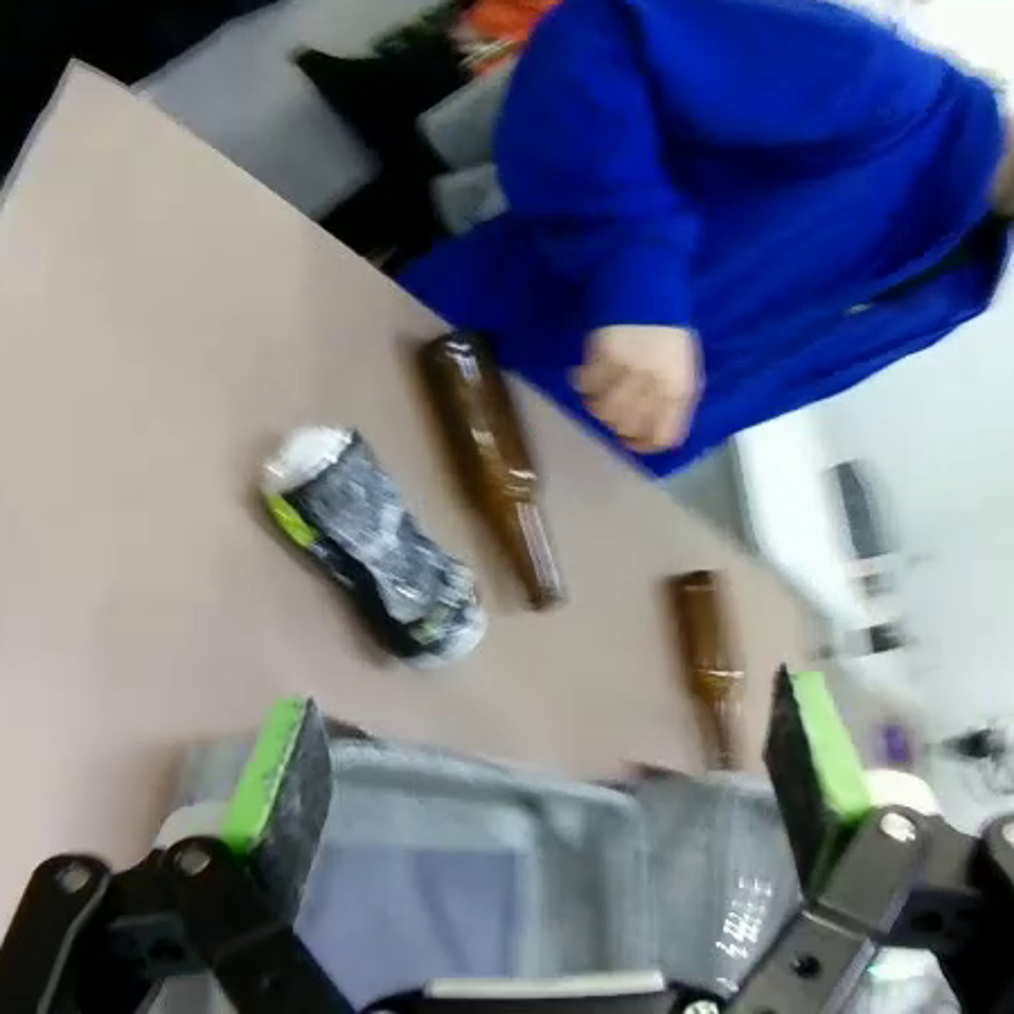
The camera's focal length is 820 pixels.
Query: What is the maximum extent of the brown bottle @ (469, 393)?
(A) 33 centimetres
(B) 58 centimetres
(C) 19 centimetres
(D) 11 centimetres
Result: C
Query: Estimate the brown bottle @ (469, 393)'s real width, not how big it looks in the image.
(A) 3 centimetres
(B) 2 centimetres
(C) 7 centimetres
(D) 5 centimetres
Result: D
